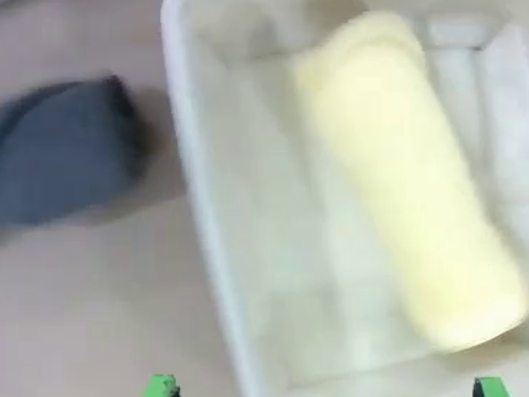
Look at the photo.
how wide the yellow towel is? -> To fit around the yellow towel, the fingers should spread 70 millimetres.
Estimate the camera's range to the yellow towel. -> In this image, the depth of the yellow towel is roughly 304 millimetres.
